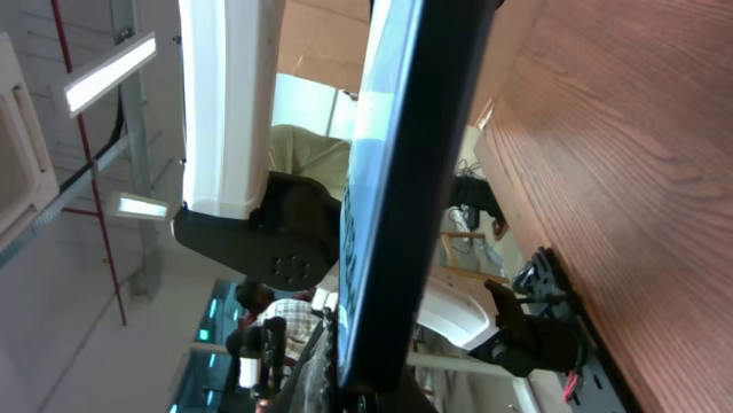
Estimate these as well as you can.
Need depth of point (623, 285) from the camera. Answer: The depth is 0.414m.
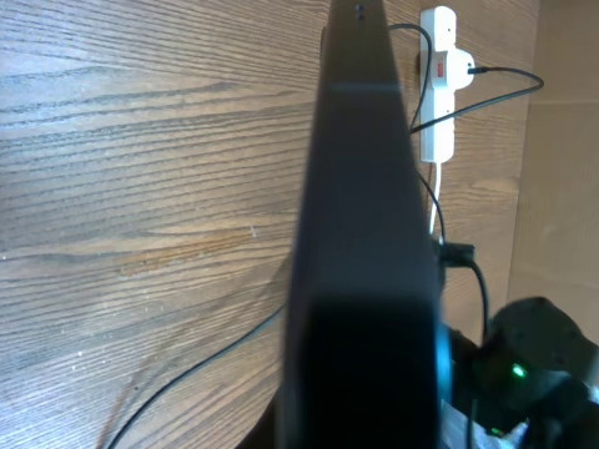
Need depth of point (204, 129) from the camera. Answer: The depth is 0.348m.
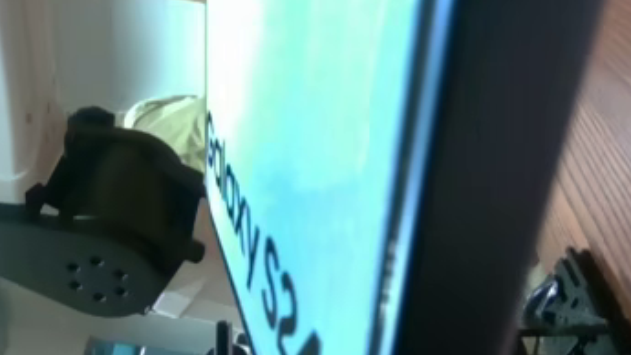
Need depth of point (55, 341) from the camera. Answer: The depth is 3.690m.
